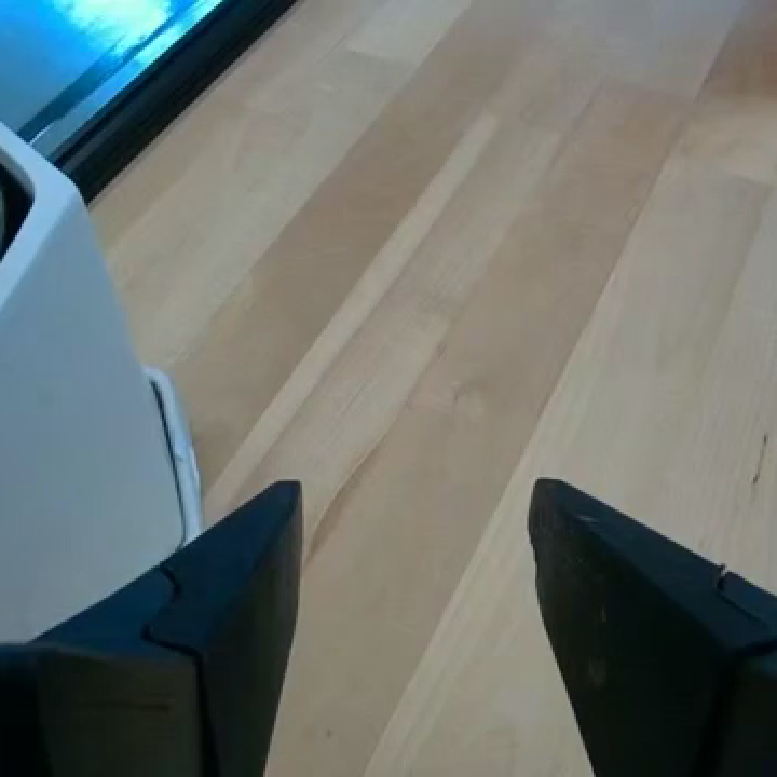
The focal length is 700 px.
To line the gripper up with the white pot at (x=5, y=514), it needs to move 80 millimeters left.
